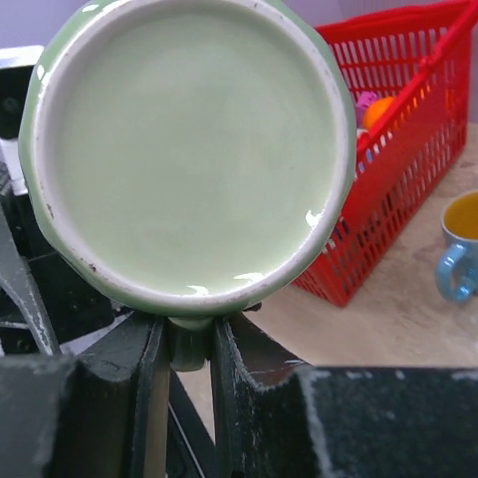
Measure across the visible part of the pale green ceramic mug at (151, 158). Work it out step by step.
Actual size ≈ 7.7 cm
Edge pixels: (20, 158), (354, 158)
Size in the image = 354 - 20 = 334 px
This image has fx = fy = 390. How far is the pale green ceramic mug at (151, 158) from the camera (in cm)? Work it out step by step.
Distance = focal length · actual size / size in the image = 390 · 7.7 / 334 = 9.0 cm
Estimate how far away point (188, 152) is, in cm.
8.5
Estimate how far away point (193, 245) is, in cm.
9.1
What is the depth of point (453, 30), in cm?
50.0
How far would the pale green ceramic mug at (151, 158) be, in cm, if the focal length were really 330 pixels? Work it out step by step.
Distance = focal length · actual size / size in the image = 330 · 7.7 / 334 = 7.6 cm
